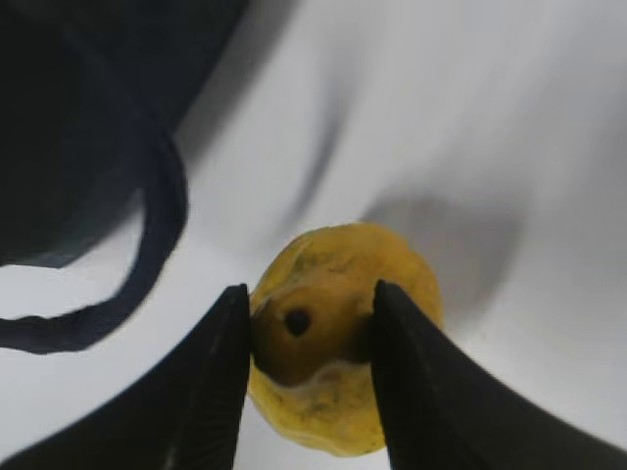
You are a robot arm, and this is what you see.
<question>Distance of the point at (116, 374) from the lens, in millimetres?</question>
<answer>289</answer>
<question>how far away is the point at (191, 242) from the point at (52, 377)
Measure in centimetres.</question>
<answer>13.7</answer>
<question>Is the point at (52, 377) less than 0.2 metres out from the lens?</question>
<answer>Nope</answer>
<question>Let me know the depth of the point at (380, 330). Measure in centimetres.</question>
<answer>10.8</answer>
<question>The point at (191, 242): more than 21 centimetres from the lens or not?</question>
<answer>Yep</answer>
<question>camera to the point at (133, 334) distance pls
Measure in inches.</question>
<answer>11.2</answer>
